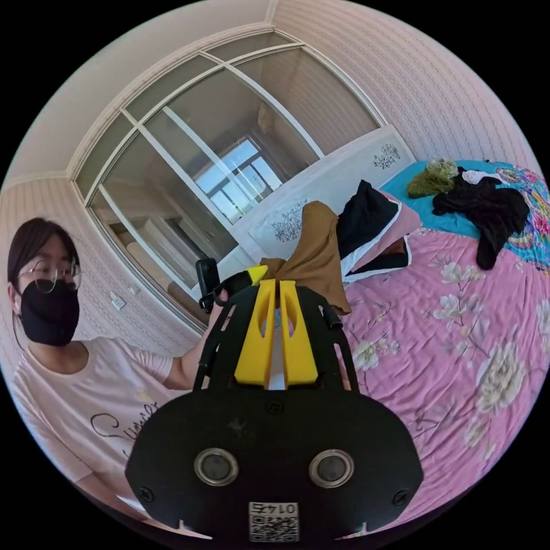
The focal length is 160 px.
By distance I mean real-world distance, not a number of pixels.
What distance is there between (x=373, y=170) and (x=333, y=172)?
383 mm

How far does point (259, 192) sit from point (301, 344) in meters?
1.31

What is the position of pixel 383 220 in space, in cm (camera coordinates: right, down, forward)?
(35.2, -19.6, 44.2)

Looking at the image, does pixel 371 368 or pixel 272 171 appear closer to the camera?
pixel 371 368

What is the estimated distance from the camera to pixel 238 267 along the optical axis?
53.24 inches

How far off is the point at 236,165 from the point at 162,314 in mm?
1461

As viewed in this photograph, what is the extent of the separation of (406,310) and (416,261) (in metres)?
0.23

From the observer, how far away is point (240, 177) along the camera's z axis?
1104 millimetres

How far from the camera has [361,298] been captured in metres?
0.57

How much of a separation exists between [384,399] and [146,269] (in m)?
2.03

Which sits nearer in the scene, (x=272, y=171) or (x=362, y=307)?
(x=362, y=307)

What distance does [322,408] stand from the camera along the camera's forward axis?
4.3 centimetres

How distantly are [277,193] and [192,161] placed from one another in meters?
0.76

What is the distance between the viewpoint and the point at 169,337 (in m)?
1.21

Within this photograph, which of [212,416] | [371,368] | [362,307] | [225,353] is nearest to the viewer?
[212,416]

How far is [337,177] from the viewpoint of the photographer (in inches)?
40.14

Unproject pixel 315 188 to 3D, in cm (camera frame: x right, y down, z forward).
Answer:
(28.1, -66.6, 104.0)

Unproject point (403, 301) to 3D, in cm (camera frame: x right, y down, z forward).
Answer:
(42.0, 6.9, 43.6)

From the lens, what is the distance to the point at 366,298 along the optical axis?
552 millimetres

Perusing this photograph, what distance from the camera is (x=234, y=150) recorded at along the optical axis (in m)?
1.03

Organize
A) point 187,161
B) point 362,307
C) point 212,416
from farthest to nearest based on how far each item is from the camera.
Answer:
point 187,161 > point 362,307 > point 212,416

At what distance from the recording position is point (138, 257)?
1.36 meters

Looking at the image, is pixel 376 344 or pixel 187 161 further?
pixel 187 161
